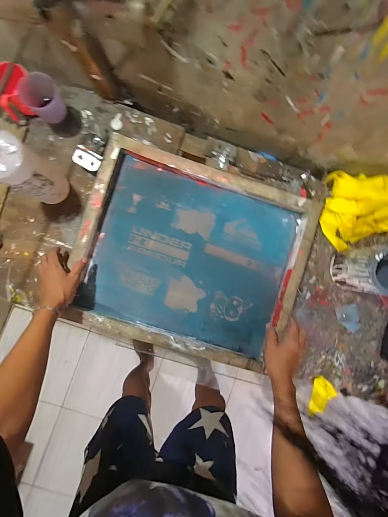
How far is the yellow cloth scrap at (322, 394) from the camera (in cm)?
65.7
